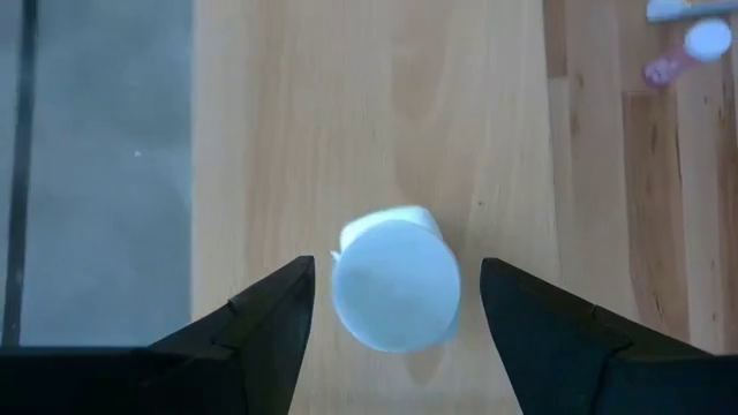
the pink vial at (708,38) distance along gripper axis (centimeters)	19.1
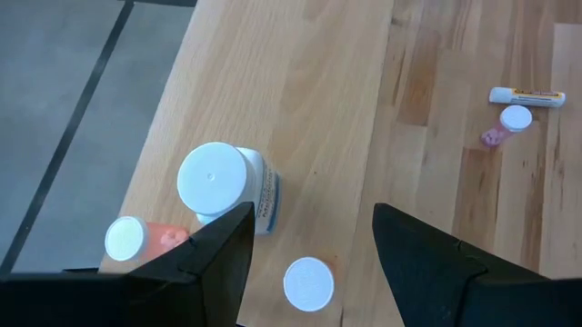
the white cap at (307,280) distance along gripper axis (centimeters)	2.5
